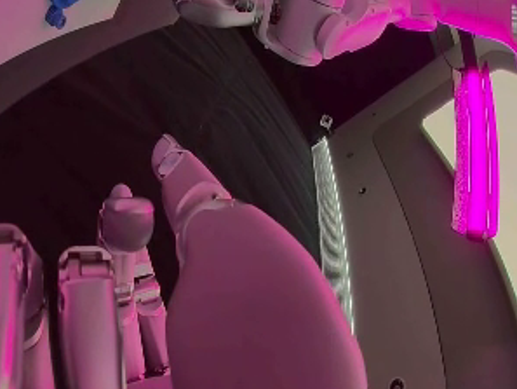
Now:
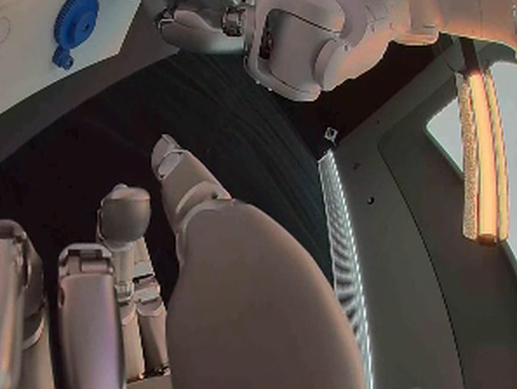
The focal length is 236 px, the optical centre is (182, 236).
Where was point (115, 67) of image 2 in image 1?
[109, 31]
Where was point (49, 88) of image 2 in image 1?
[41, 46]
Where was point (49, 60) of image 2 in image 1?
[42, 18]
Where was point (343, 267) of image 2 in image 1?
[332, 255]
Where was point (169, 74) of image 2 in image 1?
[166, 47]
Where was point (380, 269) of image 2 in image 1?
[368, 259]
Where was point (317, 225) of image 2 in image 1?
[308, 210]
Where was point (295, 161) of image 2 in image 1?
[289, 145]
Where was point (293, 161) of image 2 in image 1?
[287, 145]
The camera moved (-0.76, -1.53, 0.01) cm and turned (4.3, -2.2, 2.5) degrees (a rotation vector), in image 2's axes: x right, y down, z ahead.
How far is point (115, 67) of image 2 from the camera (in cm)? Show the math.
Match in image 1: (109, 31)
Lens distortion: too large to triangulate
Estimated depth ≈ 41.0 cm
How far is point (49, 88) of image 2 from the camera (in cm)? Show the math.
Match in image 1: (41, 46)
Lens distortion: too large to triangulate
Estimated depth ≈ 27.2 cm
